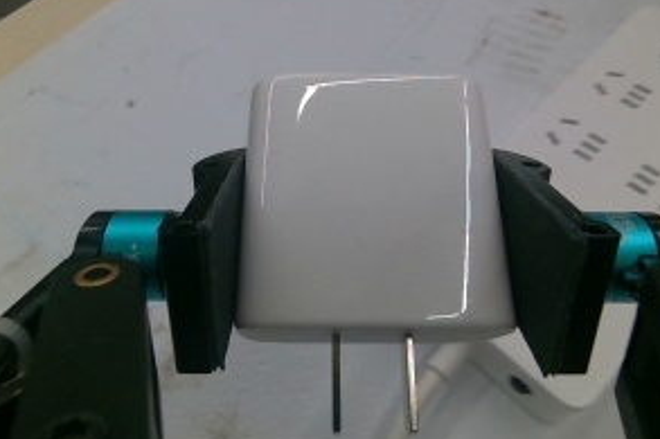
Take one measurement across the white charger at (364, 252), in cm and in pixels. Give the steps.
Actual size ≈ 4.9 cm
Opposite edges: (242, 252), (503, 252)
Size in the image = 503 - 242 = 261 px
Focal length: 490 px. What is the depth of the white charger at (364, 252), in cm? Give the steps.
Distance from the camera = focal length × actual size / size in the image = 490 × 4.9 / 261 = 9.2 cm
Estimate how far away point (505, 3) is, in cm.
33.0
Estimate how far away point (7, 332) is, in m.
0.069
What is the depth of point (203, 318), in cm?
7.9
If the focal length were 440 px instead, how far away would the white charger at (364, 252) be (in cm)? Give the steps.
Distance from the camera = focal length × actual size / size in the image = 440 × 4.9 / 261 = 8.3 cm
